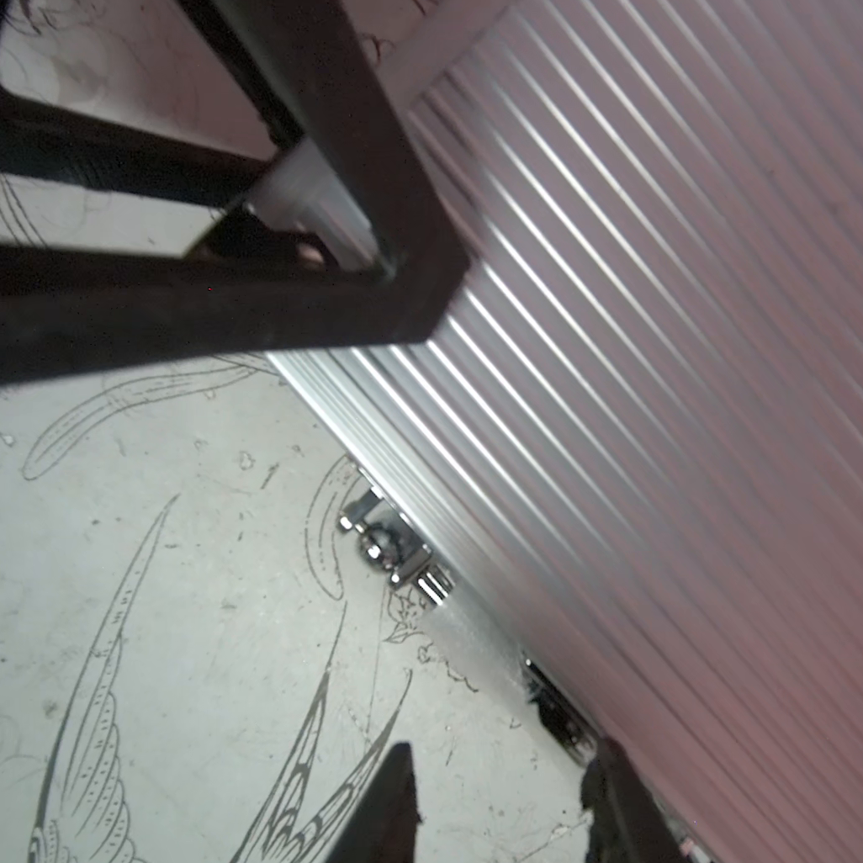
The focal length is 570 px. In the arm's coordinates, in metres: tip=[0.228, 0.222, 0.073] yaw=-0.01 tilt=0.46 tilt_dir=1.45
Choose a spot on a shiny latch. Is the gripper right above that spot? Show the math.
Shiny latch: pixel (396, 553)
Where the gripper would land: (493, 643)
Offset right in the image ≈ -0.027 m
Offset up in the image ≈ 0.024 m
Image right, in the arm's axes = (cos(yaw), sin(yaw)) = (cos(-0.01), sin(-0.01)) = (1.000, -0.010)
Image up, in the arm's axes = (-sin(yaw), cos(yaw)) = (0.010, 1.000)
Move = offset right × image right + offset up × image up = -0.027 × (1.000, -0.010) + 0.024 × (0.010, 1.000) = (-0.027, 0.024) m
Target = tip + move = (0.228, 0.222) + (-0.027, 0.024) = (0.201, 0.246) m
Length of the move = √((-0.027)² + 0.024²) = 0.036 m
Lined up (within 0.02 m)? 0.036 ≥ 0.02, so no
